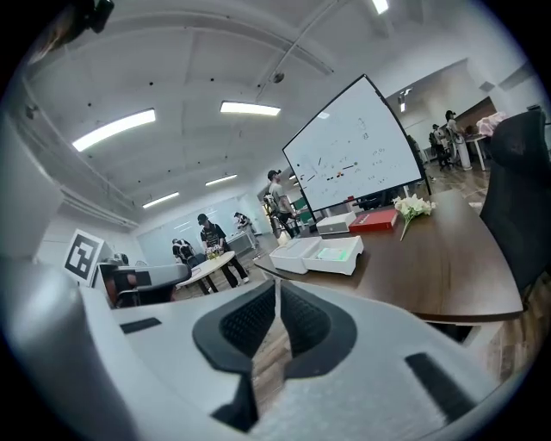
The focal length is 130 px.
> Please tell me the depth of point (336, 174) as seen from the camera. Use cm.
116 cm or so.
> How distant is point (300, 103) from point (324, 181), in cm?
~298 cm
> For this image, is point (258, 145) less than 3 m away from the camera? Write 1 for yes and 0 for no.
0
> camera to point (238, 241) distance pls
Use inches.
The depth is 179 in.
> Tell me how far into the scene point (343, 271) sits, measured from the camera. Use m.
Roughly 0.39 m from the viewpoint.
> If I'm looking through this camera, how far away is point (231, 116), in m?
The depth is 2.85 m.
